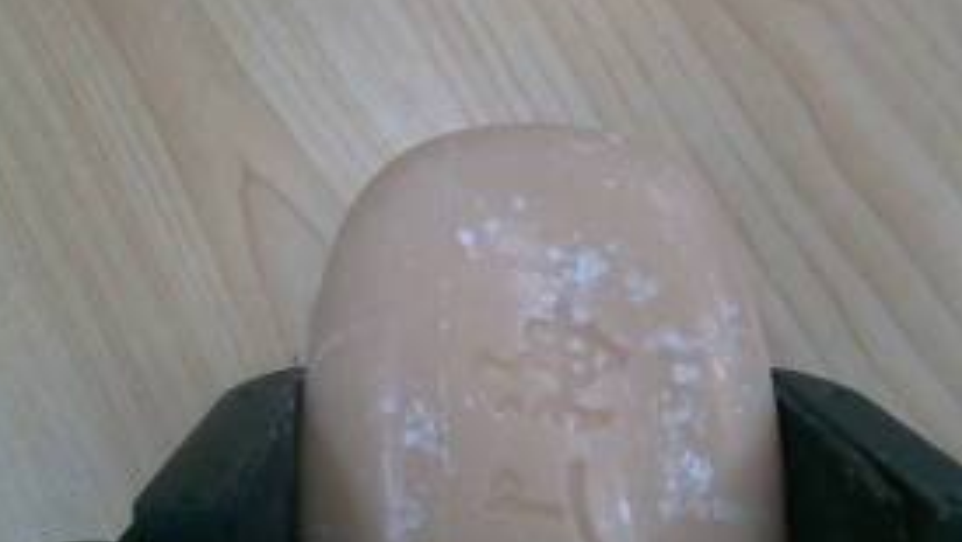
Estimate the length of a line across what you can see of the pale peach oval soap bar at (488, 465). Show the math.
Real size ≈ 5.3 cm
Opposite edges: (302, 465), (778, 465)
Size in the image = 778 - 302 = 476 px
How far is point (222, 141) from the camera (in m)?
0.155
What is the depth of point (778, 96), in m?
0.165
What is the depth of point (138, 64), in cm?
15.8
